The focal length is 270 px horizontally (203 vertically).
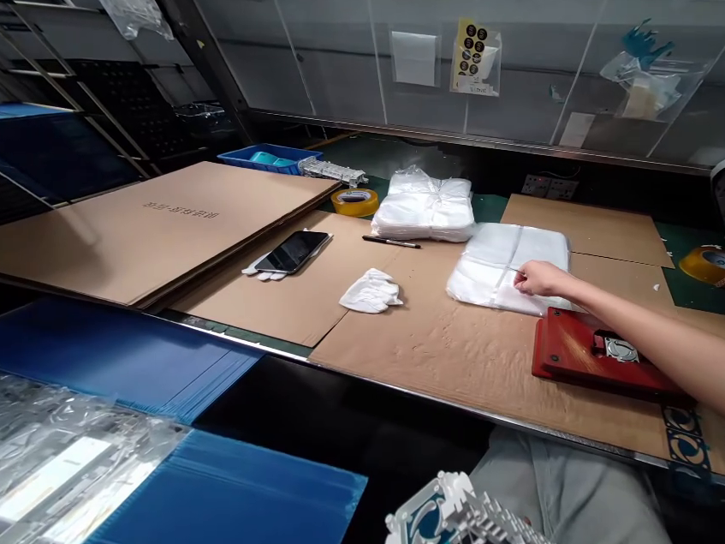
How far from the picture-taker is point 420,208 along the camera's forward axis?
0.607 m

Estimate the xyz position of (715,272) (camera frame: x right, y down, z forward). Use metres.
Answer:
(0.687, 0.004, 0.358)

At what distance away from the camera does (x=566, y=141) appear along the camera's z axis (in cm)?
51.7

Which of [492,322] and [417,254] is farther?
[417,254]

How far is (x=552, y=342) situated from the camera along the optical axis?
30.2 centimetres

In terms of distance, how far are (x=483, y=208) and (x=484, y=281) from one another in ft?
1.140

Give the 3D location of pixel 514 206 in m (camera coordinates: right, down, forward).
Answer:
(0.394, -0.235, 0.655)

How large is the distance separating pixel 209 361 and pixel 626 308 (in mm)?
587

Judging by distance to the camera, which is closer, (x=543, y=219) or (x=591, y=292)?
(x=591, y=292)

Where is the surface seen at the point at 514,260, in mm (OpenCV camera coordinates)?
(298, -30, 494)

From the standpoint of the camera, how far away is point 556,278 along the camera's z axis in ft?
1.020

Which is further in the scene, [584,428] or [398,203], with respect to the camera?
[398,203]

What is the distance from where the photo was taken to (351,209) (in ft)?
2.388

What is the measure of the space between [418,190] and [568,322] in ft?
1.739

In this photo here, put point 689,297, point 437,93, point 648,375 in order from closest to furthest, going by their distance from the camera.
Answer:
point 648,375 < point 689,297 < point 437,93

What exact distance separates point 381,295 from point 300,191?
0.527 metres

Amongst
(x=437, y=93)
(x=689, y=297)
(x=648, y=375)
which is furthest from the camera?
(x=437, y=93)

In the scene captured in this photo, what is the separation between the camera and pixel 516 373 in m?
0.343

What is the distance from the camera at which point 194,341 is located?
1.839 feet

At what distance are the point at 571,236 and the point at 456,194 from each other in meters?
0.317

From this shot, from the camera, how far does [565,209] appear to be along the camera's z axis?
622 millimetres

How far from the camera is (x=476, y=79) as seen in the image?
0.515 meters

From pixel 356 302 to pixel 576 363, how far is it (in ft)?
1.130
